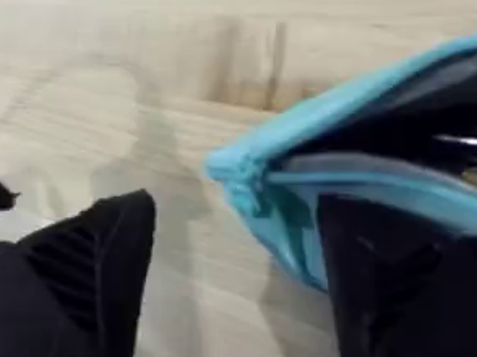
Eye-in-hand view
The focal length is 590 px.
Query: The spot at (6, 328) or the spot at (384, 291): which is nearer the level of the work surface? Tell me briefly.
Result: The spot at (384, 291) is lower.
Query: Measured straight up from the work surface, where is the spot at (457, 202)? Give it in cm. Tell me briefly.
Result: Its height is 8.8 centimetres.
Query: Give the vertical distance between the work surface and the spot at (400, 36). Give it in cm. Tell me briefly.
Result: Its height is 0.0 centimetres.
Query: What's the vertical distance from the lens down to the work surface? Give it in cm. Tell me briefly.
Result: It's 25.1 centimetres up.
